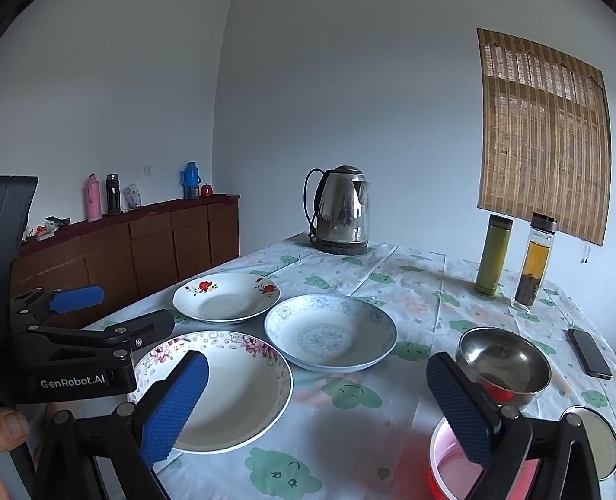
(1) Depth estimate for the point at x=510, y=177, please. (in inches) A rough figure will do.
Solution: approx. 57 in
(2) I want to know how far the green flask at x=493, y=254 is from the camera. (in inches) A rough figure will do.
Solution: approx. 20 in
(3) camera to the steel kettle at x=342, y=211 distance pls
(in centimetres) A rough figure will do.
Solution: approx. 74 cm
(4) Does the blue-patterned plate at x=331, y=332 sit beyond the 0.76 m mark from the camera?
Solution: no
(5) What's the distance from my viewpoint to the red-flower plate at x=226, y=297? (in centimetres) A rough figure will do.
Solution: approx. 45 cm
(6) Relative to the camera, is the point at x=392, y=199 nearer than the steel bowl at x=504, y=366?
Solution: no
